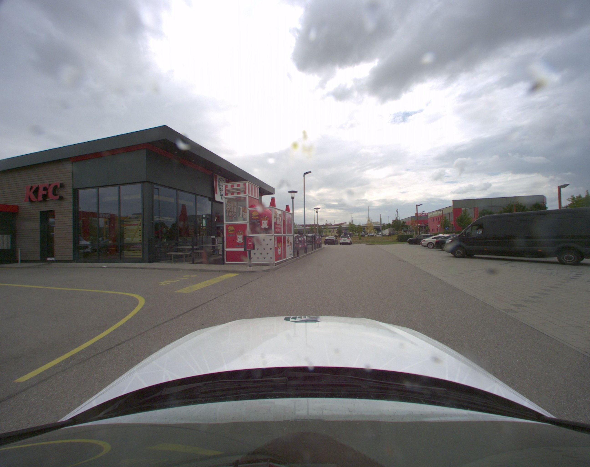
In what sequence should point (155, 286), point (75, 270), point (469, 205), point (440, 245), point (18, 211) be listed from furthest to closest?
point (469, 205) → point (440, 245) → point (18, 211) → point (75, 270) → point (155, 286)

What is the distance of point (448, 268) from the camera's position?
31.9ft

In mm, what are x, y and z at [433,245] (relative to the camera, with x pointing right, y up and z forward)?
(13960, -1312, 22986)

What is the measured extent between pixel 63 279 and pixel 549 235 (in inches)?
817

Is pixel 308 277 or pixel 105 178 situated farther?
pixel 105 178

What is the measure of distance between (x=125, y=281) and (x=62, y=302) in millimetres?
2260

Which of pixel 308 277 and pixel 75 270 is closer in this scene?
pixel 308 277

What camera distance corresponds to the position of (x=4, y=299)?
5.52 metres

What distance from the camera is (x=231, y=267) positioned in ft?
29.9

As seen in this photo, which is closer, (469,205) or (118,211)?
(118,211)

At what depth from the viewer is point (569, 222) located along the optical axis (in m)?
10.2

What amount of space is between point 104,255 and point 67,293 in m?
15.3

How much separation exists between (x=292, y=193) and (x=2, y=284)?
11920 millimetres

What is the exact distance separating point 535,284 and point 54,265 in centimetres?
2038

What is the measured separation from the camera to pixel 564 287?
6.03 metres

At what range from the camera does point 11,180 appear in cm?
1350

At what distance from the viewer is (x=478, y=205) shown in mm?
70011

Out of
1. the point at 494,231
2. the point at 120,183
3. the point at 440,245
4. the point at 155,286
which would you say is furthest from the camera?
the point at 440,245

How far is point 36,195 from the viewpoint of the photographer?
503 inches

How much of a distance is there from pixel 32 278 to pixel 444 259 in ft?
62.3

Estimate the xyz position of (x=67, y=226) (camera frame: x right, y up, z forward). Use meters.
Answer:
(-12.95, 0.31, 12.35)

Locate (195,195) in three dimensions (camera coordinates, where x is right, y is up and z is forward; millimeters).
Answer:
(-6844, 2412, 14521)

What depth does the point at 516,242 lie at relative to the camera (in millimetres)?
11675
